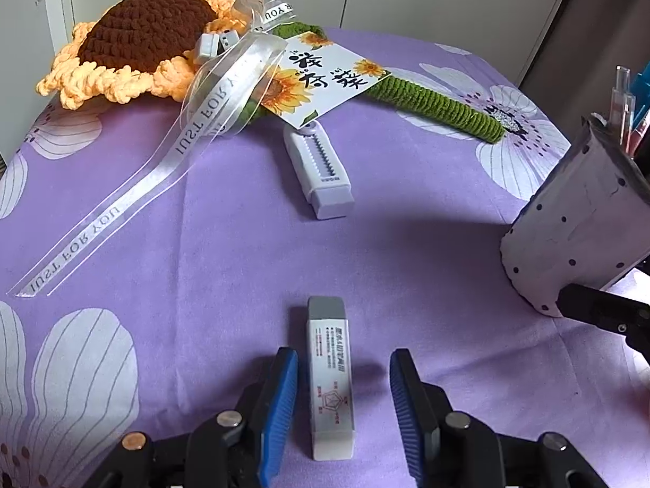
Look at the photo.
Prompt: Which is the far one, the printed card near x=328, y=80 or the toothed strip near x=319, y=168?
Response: I'd go with the printed card.

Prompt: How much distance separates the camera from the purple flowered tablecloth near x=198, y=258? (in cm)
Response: Roughly 14.2 cm from the viewpoint.

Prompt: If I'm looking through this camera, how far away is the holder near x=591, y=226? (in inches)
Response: I'd estimate 4.6 in.

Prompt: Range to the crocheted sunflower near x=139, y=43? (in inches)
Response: Close to 6.2 in.

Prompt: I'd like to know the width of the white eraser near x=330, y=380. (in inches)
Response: About 0.6 in.

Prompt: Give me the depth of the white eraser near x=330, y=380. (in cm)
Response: Around 11.6 cm.

